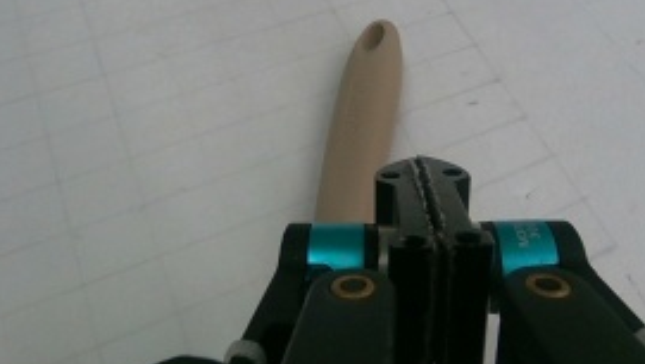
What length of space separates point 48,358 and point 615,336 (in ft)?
0.51

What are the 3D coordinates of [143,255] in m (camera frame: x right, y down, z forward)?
(-0.057, 0.024, 0.170)

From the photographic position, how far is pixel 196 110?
19.6 centimetres

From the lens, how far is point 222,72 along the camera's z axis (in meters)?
0.20

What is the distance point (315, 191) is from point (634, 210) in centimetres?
11.5

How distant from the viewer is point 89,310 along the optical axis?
0.533ft

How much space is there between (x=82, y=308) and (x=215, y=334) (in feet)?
0.14

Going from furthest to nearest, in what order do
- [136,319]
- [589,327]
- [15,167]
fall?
[15,167] → [136,319] → [589,327]

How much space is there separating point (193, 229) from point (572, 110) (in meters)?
0.15

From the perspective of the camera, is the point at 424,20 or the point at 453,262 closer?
the point at 453,262

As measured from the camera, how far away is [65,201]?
0.18 m

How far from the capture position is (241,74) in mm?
204

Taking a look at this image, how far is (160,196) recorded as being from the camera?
0.591 feet

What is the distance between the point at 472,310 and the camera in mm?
75

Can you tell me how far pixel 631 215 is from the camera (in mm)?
178

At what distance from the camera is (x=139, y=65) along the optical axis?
20.6 centimetres

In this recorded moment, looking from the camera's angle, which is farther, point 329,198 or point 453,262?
point 329,198

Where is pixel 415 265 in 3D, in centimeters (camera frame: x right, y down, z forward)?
(1.4, 1.2, 7.5)

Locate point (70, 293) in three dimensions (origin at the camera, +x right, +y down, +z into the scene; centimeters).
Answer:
(-7.7, 3.4, 16.5)

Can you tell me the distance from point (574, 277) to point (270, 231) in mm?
117

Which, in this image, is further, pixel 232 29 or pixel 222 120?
pixel 232 29

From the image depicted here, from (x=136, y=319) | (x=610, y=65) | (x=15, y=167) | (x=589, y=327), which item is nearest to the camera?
(x=589, y=327)
